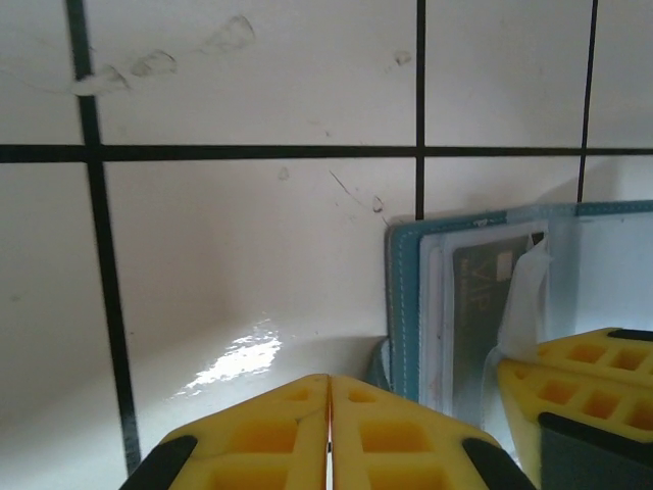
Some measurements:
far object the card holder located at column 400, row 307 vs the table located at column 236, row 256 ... The card holder
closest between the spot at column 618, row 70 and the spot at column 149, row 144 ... The spot at column 149, row 144
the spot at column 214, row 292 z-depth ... 0.112 m
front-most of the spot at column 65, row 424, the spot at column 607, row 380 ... The spot at column 65, row 424
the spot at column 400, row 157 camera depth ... 0.136 m
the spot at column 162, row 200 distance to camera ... 0.102 m
